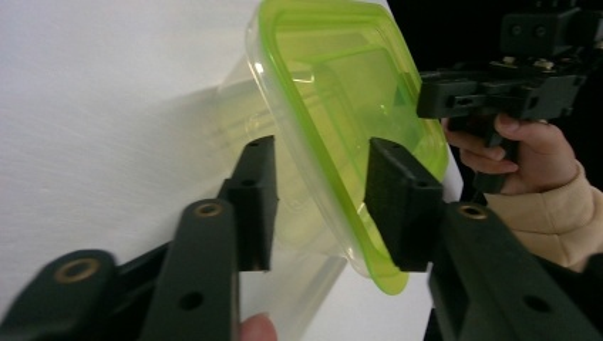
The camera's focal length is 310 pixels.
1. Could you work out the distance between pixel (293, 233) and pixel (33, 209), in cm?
10cm
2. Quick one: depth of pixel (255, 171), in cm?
8cm
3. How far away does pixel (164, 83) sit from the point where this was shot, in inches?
5in
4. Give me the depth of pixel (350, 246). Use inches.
4in
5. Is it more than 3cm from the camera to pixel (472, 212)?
yes
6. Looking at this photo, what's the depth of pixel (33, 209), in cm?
8cm
